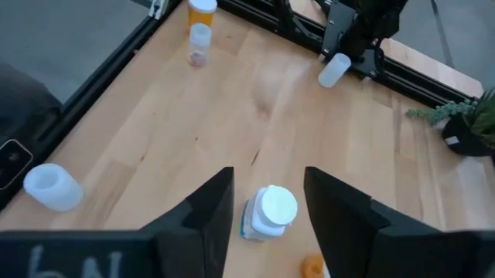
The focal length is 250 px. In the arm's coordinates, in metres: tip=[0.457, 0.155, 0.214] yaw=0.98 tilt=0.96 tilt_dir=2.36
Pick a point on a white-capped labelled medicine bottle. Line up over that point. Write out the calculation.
White-capped labelled medicine bottle: at (269, 212)
Where the gripper would land: (206, 252)
Error right in the picture ≈ 0.049 m
Error up in the picture ≈ 0.027 m
Picture right, in the arm's axes = (cos(yaw), sin(yaw)) = (cos(0.98), sin(0.98)) = (0.557, 0.830)
Picture up, in the arm's axes = (-sin(yaw), cos(yaw)) = (-0.830, 0.557)
Move = error right × picture right + error up × picture up = 0.049 × (0.557, 0.830) + 0.027 × (-0.830, 0.557) = (0.005, 0.056) m
New position = tip + move = (0.457, 0.155) + (0.005, 0.056) = (0.462, 0.211) m
Length of the move = √(0.005² + 0.056²) = 0.056 m
Lined up before moving (within 0.02 m)? 0.056 ≥ 0.02, so no
